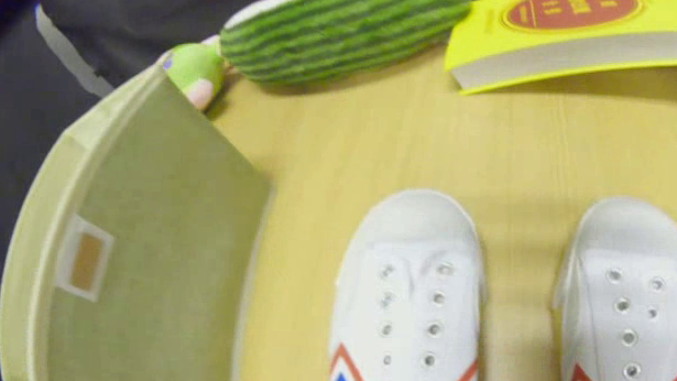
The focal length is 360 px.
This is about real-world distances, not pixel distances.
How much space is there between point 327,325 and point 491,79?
0.27 m

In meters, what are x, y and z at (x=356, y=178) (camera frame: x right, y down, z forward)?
(0.014, -0.011, 0.297)

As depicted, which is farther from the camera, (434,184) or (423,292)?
(434,184)

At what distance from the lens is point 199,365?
216 millimetres

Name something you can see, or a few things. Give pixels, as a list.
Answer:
- closed storage box (137, 303)

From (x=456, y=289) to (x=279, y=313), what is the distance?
0.486 feet

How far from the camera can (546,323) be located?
0.537 ft

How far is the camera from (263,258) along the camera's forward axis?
0.29 metres

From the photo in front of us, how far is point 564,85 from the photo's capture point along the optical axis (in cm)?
27.4

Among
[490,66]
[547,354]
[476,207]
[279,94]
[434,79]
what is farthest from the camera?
[279,94]

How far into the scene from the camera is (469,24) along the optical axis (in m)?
0.32

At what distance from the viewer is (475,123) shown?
0.28 m

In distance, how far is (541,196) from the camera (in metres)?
0.21

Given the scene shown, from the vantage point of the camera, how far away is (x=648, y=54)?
0.18 metres

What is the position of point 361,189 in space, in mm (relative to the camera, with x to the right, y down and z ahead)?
(18, 0, 288)

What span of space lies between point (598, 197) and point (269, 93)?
1.389ft

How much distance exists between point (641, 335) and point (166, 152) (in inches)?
11.83

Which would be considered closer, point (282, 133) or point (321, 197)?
point (321, 197)
